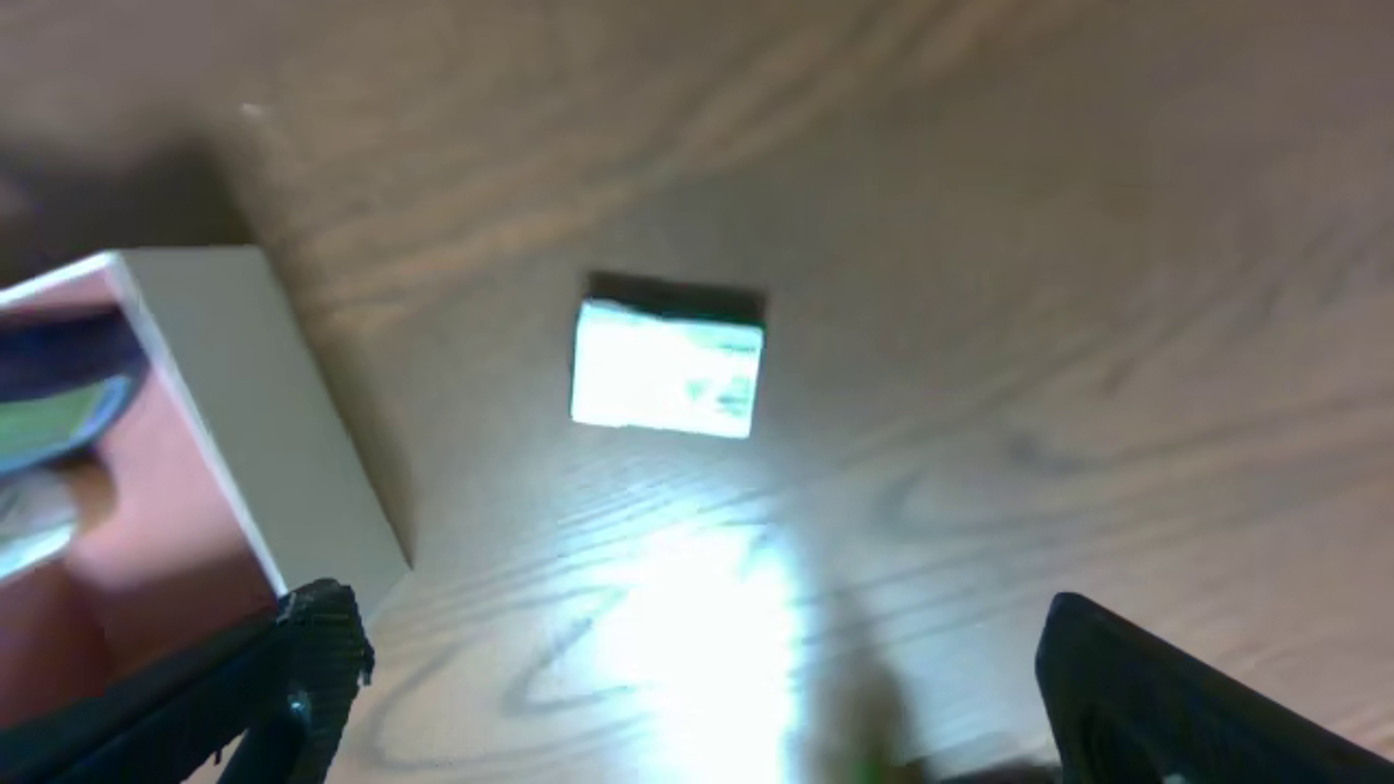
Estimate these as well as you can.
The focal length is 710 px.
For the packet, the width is 86 mm.
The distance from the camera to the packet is 326 mm.
